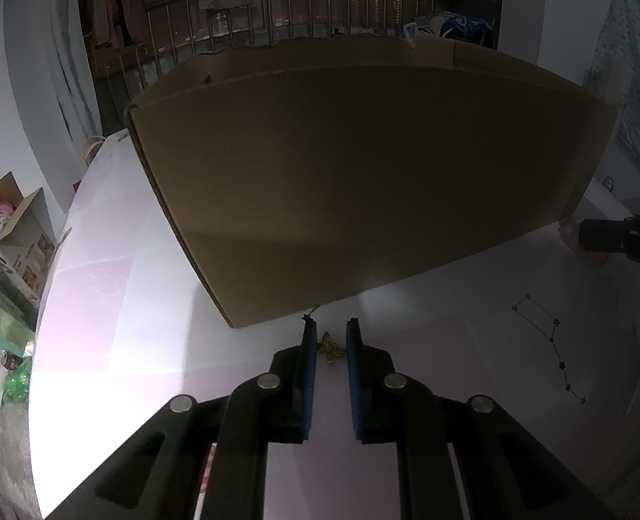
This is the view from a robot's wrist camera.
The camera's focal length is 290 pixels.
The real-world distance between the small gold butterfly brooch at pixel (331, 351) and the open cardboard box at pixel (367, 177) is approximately 7.9 centimetres.
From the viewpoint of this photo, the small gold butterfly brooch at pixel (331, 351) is 12.7 centimetres away.
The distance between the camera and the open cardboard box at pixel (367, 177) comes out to 9.2 centimetres.
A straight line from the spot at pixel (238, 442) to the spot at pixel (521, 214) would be 18.8 centimetres long.
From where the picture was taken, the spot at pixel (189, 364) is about 12.6 centimetres away.
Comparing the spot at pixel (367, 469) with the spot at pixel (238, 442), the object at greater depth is the spot at pixel (367, 469).
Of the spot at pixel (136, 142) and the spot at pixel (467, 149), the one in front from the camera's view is the spot at pixel (136, 142).
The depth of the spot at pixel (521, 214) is 14.6 centimetres.
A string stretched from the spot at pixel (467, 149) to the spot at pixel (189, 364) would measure 15.9 centimetres.
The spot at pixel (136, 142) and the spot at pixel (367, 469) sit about 13.9 centimetres from each other.
